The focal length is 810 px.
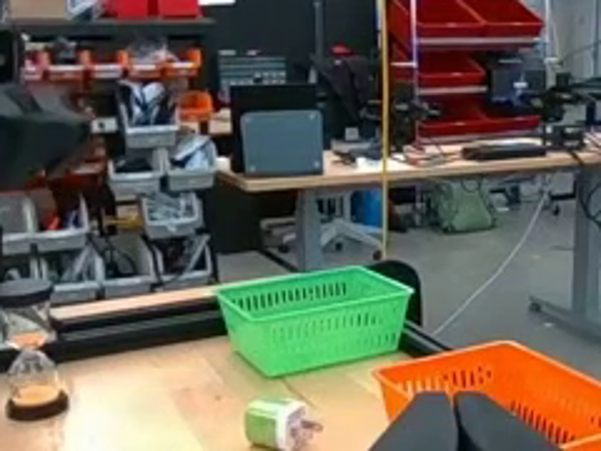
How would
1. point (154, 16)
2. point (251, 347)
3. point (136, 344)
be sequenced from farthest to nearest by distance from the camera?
point (154, 16), point (136, 344), point (251, 347)

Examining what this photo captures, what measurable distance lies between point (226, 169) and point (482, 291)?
148.8 centimetres

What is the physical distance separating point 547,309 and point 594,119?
0.738 m

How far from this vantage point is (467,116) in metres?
2.853

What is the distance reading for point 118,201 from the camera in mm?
2233

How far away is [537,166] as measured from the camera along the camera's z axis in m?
2.338

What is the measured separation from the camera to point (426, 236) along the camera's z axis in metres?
4.156

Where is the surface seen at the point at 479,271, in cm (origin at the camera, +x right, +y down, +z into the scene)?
(78.5, 20.3, 355.1)

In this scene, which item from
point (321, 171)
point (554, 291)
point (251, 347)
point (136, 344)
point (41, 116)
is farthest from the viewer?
point (554, 291)

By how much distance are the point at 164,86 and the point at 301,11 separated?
5.210 ft

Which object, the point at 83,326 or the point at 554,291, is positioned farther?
the point at 554,291

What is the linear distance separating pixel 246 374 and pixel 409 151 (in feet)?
6.039

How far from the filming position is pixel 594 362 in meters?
2.585

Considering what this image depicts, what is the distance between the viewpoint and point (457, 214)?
4.075 meters

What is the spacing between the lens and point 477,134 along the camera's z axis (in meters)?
2.741

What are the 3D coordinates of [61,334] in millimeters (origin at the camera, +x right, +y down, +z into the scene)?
(-212, 99, 756)

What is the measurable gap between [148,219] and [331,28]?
1.944 meters

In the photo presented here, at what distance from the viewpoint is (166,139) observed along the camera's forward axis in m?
2.236

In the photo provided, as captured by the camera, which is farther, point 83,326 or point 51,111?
point 83,326

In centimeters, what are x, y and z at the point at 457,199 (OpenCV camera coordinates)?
(78.1, -12.7, 406.6)

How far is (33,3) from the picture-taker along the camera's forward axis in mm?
2319

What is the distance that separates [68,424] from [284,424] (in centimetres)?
17.6

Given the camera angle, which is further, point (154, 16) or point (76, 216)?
point (154, 16)
